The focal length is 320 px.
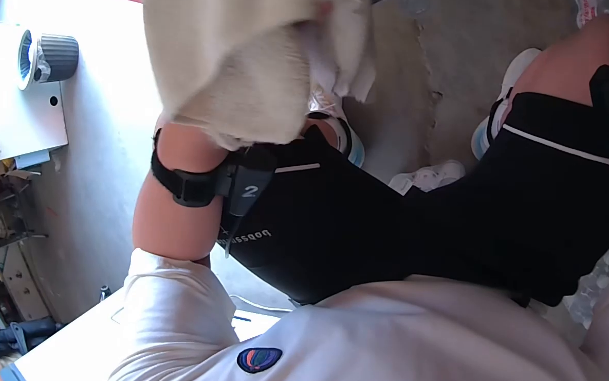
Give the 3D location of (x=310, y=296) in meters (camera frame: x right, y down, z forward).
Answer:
(0.005, 0.142, 0.406)

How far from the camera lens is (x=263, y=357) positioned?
226mm

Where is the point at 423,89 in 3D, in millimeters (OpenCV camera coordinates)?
(278, -233, 676)

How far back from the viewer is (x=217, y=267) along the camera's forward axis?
1033 millimetres

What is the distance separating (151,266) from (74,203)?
115.6 centimetres

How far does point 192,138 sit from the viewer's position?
0.22 m

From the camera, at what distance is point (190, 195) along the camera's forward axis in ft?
0.82

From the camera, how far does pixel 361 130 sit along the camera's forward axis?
2.423ft

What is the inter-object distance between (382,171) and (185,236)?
1.840 feet

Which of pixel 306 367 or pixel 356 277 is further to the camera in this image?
pixel 356 277

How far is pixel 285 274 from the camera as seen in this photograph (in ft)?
1.28

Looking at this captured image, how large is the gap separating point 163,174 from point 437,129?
2.067ft

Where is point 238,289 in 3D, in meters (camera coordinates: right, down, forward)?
(-0.225, 0.333, 1.011)

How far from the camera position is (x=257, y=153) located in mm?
264

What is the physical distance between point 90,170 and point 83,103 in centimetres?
26.3

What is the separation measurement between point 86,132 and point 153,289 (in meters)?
1.08

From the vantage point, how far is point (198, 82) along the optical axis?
14.0 cm

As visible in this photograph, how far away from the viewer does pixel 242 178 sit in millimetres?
266

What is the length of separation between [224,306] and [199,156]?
7.30 inches
